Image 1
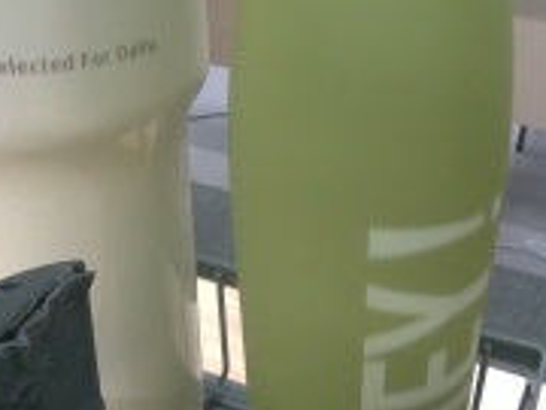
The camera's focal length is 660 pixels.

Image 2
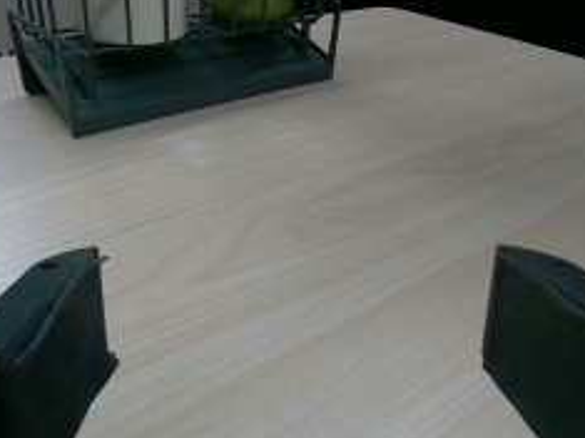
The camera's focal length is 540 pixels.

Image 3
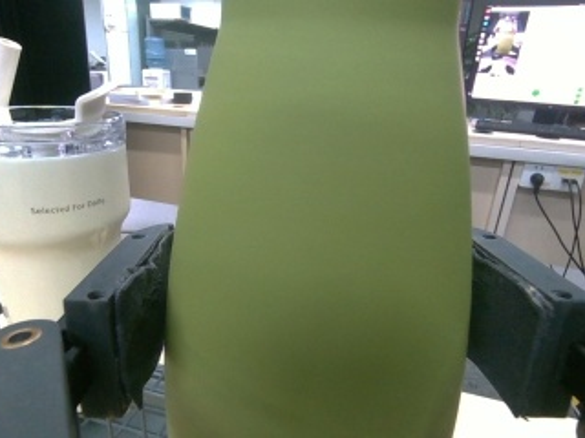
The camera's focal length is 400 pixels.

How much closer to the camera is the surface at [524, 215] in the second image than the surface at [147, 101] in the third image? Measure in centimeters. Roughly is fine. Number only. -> 141
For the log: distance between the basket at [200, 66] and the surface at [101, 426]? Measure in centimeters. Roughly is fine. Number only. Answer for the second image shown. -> 30
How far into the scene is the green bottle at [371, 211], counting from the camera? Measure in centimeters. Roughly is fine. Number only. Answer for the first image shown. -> 14
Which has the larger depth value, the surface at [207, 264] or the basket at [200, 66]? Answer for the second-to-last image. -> basket at [200, 66]
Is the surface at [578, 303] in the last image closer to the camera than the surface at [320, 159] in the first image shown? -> yes
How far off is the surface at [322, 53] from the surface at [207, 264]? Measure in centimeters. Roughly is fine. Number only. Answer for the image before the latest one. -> 28
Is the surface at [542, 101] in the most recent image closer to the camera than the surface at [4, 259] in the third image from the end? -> no
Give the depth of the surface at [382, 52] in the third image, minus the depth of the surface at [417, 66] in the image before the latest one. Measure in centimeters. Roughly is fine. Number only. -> -47
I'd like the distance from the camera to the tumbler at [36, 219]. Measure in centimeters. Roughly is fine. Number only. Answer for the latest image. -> 21
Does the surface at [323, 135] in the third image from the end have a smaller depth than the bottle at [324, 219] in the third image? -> no
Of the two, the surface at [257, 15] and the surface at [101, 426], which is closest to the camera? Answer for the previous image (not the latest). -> surface at [101, 426]
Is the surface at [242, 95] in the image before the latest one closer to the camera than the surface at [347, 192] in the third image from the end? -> no
